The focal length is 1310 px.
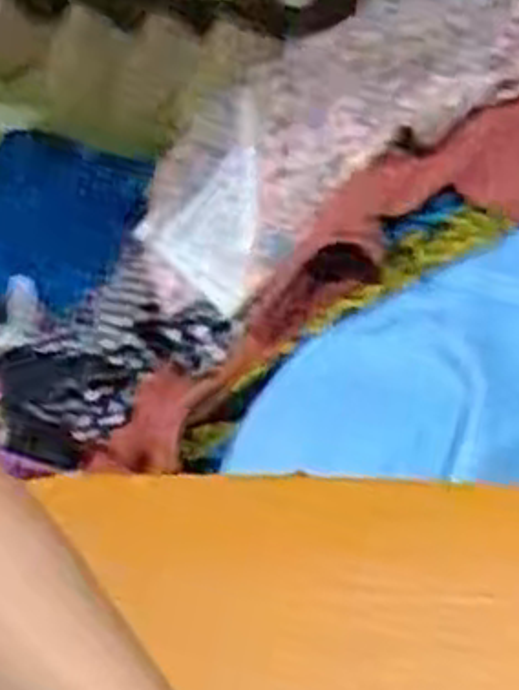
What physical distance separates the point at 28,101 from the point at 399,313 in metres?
0.936

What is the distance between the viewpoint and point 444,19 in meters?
1.158

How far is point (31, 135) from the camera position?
1711 millimetres

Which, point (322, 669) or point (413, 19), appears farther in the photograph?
point (413, 19)

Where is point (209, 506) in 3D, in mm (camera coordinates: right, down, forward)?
(-23, 75, 604)

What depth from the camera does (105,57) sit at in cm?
155.4

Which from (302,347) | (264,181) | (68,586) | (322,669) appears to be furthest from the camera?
(264,181)

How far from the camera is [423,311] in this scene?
83.5 cm

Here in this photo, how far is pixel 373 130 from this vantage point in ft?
3.511

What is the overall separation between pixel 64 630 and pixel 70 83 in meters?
1.285

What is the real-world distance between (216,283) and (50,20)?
1.908ft

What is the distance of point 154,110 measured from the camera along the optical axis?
1545 mm

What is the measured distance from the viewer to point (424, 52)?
1.133m

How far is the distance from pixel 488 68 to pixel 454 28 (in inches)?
4.25

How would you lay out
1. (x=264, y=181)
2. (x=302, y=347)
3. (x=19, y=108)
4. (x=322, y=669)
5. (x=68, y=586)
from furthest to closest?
(x=19, y=108) > (x=264, y=181) > (x=302, y=347) > (x=322, y=669) > (x=68, y=586)

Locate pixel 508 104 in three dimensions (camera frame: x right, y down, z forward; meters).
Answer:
(0.196, -0.188, 1.034)

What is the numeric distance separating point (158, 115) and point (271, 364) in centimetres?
69.7

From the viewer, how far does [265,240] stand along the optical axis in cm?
110.0

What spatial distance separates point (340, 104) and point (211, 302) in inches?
7.89

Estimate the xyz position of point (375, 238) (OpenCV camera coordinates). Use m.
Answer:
(0.083, -0.076, 0.938)

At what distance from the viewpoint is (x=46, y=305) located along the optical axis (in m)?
1.484

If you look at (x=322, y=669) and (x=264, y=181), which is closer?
(x=322, y=669)
